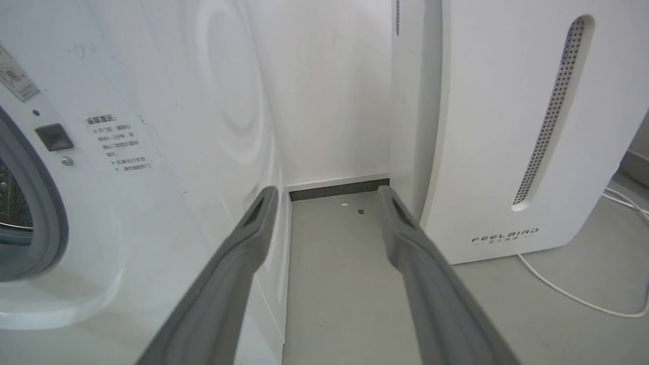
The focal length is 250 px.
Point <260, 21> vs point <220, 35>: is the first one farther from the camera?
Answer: Yes
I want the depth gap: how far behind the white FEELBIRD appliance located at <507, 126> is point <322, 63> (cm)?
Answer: 27 cm
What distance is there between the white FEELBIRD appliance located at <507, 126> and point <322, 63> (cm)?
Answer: 45 cm
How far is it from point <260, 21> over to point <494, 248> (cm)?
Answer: 75 cm
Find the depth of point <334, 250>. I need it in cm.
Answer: 68 cm
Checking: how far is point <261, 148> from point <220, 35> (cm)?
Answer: 22 cm
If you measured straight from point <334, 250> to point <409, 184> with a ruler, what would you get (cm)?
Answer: 29 cm
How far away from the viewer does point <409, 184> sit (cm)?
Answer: 51 cm
